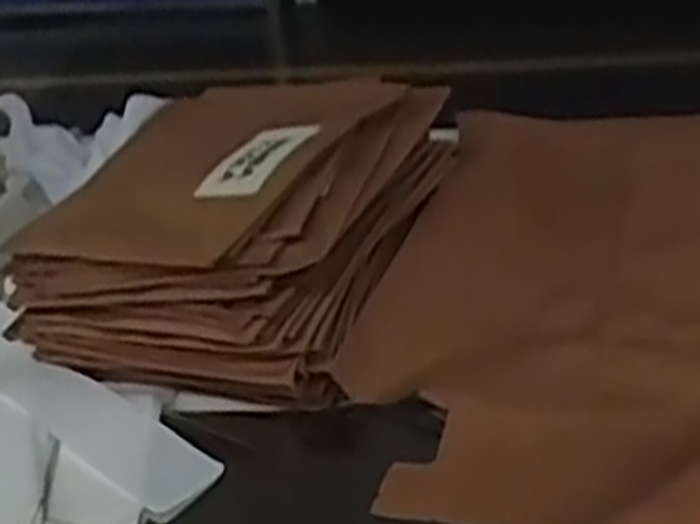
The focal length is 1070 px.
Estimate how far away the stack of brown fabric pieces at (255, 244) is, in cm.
54.0
